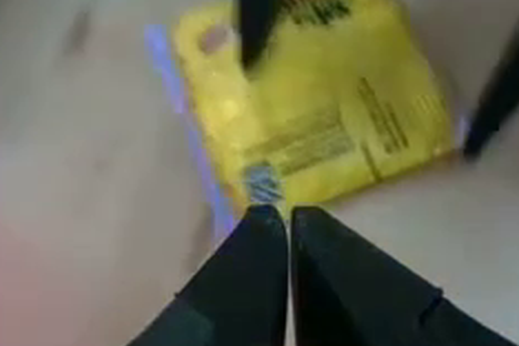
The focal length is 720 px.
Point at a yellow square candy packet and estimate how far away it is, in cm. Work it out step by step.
Pixel: (320, 125)
Edges: (193, 129), (415, 44)
Apparent size = √((415 − 193)² + (129 − 44)²) = 238 px
True size ≈ 7.0 cm
Depth = focal length × true size ÷ apparent size = 720 × 7.0 ÷ 238 = 21.2 cm
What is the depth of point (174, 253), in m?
0.21
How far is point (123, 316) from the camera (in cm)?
20.7
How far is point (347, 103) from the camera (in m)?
0.21
